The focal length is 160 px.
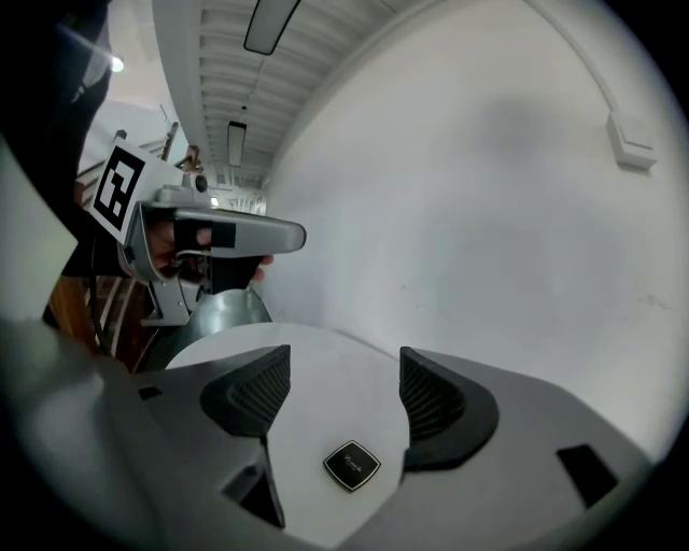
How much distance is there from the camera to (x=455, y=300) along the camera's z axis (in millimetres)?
328

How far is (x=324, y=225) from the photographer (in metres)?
0.81

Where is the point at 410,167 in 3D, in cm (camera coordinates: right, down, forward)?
(18.3, -30.0, 40.3)

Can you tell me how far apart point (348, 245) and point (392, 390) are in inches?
20.26

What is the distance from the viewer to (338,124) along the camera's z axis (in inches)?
27.75

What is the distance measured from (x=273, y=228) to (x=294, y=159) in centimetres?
160.0

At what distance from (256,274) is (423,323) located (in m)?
0.40

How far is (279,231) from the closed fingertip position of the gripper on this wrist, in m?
0.10

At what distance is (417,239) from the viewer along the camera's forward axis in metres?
0.41

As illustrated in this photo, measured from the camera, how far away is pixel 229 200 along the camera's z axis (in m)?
4.09

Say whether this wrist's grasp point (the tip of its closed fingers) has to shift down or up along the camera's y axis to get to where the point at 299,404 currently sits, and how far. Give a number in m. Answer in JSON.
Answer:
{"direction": "down", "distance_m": 0.231}

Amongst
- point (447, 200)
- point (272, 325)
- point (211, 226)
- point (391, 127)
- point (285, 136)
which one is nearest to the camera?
point (211, 226)

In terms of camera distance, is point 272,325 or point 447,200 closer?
point 447,200

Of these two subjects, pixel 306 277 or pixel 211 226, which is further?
pixel 306 277

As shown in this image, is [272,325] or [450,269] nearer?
[450,269]

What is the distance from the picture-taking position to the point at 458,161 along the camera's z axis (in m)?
0.29

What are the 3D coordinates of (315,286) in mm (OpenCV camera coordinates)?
(-172, 82, 896)

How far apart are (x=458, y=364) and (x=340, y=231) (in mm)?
678

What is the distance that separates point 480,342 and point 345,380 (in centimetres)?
33.1

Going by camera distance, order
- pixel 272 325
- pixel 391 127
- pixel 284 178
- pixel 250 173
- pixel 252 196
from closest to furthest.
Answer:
pixel 391 127 → pixel 272 325 → pixel 284 178 → pixel 250 173 → pixel 252 196

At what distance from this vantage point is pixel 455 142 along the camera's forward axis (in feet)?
0.95

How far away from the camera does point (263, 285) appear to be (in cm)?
245.1

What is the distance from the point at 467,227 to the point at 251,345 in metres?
0.67

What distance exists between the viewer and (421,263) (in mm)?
399

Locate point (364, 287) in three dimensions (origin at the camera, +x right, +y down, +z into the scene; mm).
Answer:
(63, 57, 582)

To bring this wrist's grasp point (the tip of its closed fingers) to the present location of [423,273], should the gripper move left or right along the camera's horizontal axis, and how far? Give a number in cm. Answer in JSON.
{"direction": "right", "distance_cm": 20.4}

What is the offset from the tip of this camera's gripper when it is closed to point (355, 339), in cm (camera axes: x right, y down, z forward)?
(4.3, 21.7, 51.6)
